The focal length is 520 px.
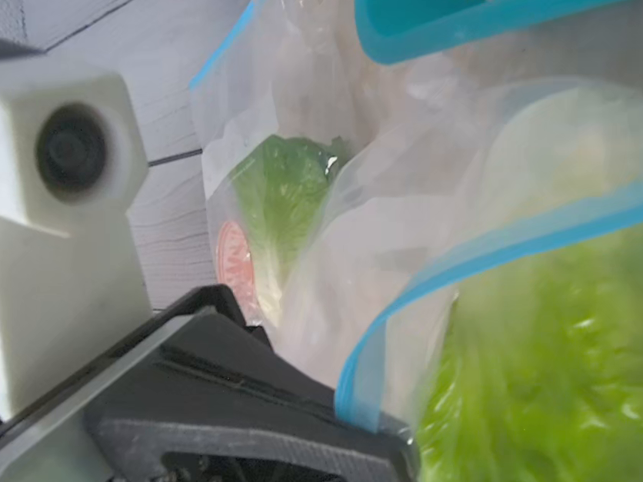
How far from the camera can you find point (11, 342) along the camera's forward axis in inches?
5.48

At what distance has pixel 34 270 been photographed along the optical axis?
0.142 metres

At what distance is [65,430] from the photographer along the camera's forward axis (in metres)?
0.131

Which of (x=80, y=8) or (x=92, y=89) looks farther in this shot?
(x=80, y=8)

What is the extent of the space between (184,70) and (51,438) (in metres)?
0.599

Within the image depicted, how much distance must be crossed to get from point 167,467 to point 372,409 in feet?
0.180

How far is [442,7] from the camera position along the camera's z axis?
0.332 m

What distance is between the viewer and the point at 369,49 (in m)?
0.321

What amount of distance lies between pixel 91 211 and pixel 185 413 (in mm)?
49

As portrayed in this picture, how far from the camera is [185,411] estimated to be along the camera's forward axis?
5.11 inches

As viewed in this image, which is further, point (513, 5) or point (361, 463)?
point (513, 5)

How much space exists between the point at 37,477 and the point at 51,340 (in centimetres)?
3.4

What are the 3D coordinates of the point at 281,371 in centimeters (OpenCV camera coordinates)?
(-1.0, 3.3, 13.9)

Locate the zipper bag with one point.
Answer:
(571, 216)

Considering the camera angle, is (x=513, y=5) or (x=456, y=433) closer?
(x=456, y=433)

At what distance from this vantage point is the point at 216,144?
546 mm

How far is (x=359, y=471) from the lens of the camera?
119 mm

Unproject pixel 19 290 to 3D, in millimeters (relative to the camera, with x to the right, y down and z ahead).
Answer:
(-70, 13, 140)
